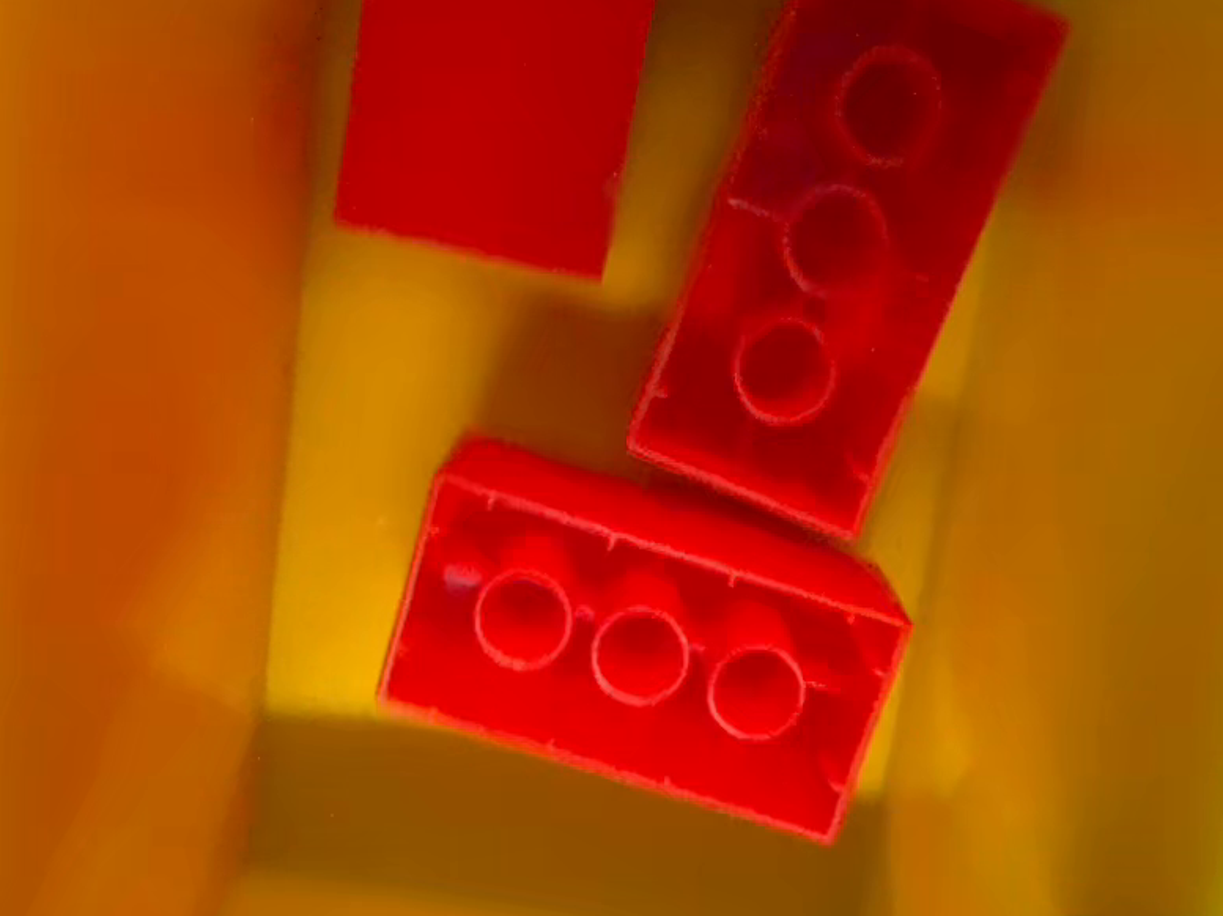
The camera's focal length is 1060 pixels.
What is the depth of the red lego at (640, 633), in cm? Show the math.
Actual span ≈ 6.2 cm
Edge pixels: (414, 563), (881, 709)
Apparent span = √((881 − 414)² + (709 − 563)²) = 489 px
Distance = focal length × actual span / apparent span = 1060 × 6.2 / 489 = 13.4 cm
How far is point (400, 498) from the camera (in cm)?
15.6
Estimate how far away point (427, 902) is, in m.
0.167
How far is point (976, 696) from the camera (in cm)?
13.3
